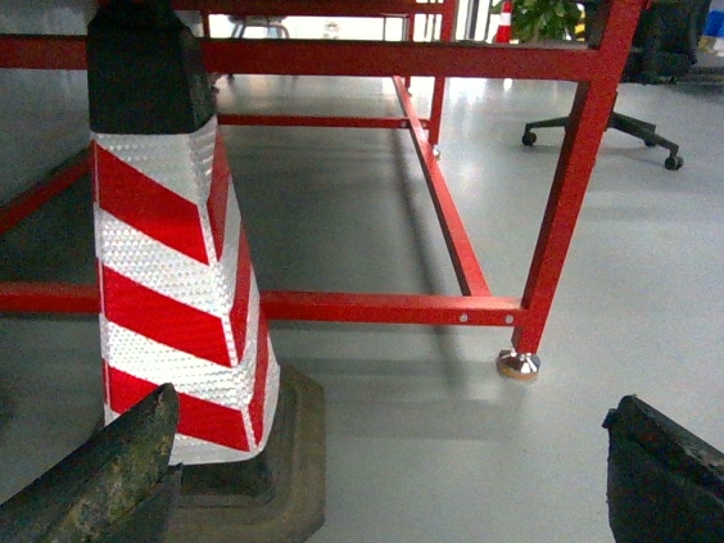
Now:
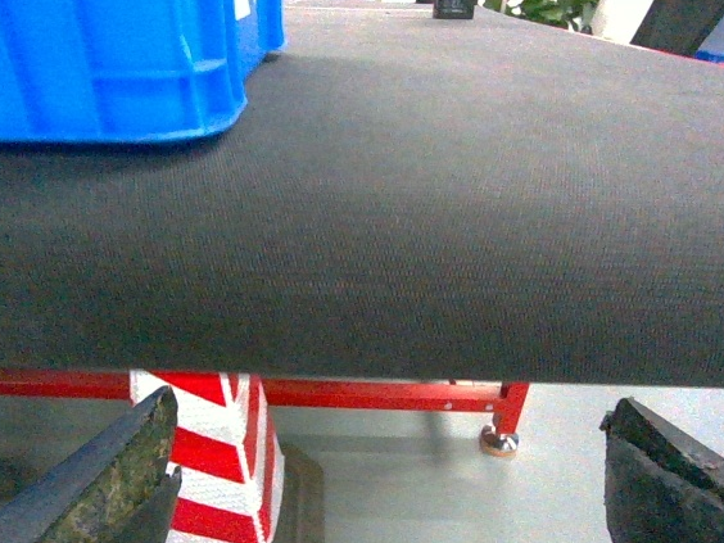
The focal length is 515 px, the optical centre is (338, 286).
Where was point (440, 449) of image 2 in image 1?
[452, 372]
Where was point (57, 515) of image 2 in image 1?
on the gripper
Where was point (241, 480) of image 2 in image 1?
[228, 363]
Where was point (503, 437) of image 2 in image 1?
[523, 357]
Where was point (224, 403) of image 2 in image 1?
[205, 260]
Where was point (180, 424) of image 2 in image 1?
[153, 287]
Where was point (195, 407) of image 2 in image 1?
[171, 264]
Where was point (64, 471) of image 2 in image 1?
on the gripper
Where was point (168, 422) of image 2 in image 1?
on the gripper
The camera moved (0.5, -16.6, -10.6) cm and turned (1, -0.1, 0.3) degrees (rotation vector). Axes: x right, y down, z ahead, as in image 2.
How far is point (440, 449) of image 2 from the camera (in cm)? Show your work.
In image 1: (452, 372)
Lens distortion: small
Corrected for the turn = (452, 372) rotated by (-1, 0.1, -0.3) degrees = (454, 381)
Shift in y = 381 - 449 = -68 px
Pixels from centre = 381 - 286 = 95 px
Depth = (focal length × move down - pixels from centre × move ahead) / shift = (515 × (-16.6) - 95 × (-10.6)) / (-68) = (-8549 - (-1007)) / (-68) = -7542 / (-68) = 110.9 cm
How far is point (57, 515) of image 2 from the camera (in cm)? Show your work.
In image 1: it moves with the camera, so can't triangulate
Depth by eye ≈ 6.6 cm
